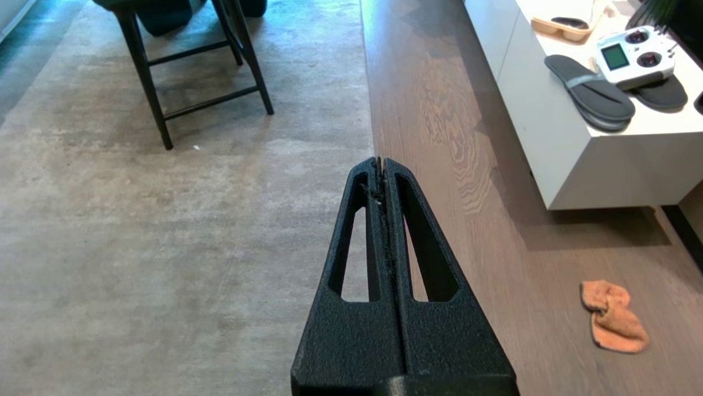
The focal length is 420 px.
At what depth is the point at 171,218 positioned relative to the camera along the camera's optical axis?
133.7cm

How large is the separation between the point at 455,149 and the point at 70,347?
1321 millimetres

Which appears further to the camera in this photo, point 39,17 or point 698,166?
point 39,17

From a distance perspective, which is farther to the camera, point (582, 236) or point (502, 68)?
point (502, 68)

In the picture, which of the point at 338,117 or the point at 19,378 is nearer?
the point at 19,378

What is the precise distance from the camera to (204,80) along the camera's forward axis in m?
1.757

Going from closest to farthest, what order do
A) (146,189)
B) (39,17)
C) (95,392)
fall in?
1. (95,392)
2. (146,189)
3. (39,17)

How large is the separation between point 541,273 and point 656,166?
400 mm

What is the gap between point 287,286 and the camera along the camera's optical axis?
119.3 centimetres

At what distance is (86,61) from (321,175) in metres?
1.306

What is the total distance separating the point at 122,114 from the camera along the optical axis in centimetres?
164.6

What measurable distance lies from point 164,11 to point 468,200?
5.242ft

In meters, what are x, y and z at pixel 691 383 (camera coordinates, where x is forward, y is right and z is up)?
(1.024, 0.822, -0.449)

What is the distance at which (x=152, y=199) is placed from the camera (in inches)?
54.50

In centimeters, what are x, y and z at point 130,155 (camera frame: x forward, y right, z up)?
(150.8, -81.0, 15.7)

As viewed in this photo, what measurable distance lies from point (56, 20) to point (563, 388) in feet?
8.732

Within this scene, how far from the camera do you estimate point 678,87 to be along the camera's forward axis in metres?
1.030

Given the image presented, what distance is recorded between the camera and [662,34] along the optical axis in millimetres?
1155

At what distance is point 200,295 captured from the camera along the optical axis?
118.1cm

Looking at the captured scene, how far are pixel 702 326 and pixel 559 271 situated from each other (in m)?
0.362

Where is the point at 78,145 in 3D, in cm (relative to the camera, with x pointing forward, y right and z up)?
(154.5, -102.8, 19.8)

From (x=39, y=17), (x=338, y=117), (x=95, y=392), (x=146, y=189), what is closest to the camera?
(x=95, y=392)

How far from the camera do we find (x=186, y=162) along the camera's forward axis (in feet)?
4.862
